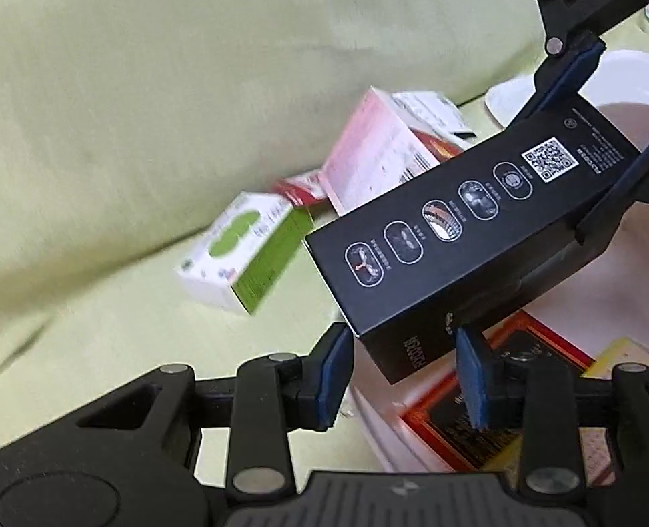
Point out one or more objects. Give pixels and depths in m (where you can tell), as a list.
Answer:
- green-and-white box [240,257]: 0.452 m
- long black box [473,223]: 0.148 m
- pink-and-white box [379,151]
- yellow-green sofa [139,49]: 0.363 m

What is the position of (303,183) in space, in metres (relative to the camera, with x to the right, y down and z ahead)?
(-0.021, -0.076, 0.477)

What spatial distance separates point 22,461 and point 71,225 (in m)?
0.417

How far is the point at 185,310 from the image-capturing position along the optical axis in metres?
0.503

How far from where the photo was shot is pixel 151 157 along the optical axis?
0.419m

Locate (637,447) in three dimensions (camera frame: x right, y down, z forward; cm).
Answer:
(4.7, 3.1, 6.3)

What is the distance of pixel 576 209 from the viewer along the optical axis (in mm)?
144

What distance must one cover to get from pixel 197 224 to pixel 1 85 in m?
0.232

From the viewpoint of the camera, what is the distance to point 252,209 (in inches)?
18.63

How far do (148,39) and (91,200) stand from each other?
0.152 metres

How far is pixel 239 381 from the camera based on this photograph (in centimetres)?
9.8

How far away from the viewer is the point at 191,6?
0.357 m

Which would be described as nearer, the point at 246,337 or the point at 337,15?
the point at 337,15

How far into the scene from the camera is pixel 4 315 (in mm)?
436

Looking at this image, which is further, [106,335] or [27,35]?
[106,335]

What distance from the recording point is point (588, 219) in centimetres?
14.7
